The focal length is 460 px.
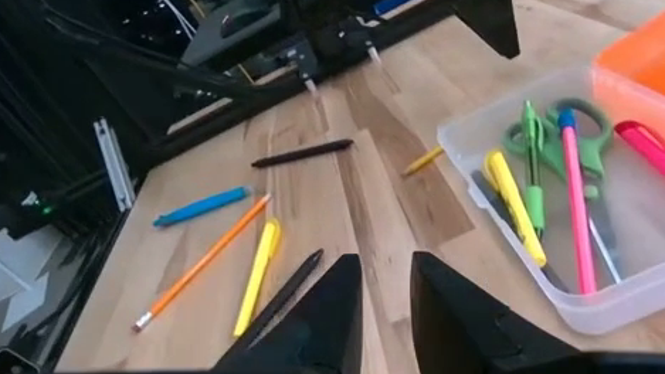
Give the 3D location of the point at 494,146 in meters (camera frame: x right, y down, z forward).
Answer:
(0.136, -0.034, 0.383)

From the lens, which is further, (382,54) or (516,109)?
(382,54)

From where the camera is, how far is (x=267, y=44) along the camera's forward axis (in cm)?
103.0

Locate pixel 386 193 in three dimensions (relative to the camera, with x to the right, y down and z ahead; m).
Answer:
(0.049, 0.006, 0.410)

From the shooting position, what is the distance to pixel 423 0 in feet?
2.654

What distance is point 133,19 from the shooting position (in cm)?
340.3

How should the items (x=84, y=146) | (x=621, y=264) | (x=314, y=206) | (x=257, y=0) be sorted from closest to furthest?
(x=621, y=264) → (x=314, y=206) → (x=84, y=146) → (x=257, y=0)

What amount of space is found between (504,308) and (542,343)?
12mm

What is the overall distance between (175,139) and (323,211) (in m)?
0.436

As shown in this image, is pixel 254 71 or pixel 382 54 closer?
pixel 382 54

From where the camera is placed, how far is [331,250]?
38.3 cm

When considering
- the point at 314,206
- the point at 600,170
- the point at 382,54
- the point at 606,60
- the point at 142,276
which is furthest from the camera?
the point at 382,54

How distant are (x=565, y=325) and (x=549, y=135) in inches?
6.29

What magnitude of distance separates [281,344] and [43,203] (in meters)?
0.912

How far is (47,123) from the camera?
2.529 ft

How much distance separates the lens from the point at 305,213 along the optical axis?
44.6 cm

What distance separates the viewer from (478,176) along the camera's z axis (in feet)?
1.163

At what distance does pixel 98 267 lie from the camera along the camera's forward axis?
0.565 meters

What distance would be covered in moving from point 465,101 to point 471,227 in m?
0.188

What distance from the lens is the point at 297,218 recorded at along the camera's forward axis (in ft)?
1.458

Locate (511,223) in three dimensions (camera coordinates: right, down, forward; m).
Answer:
(0.120, 0.024, 0.304)

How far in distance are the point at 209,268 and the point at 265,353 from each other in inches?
16.06

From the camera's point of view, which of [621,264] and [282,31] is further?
[282,31]
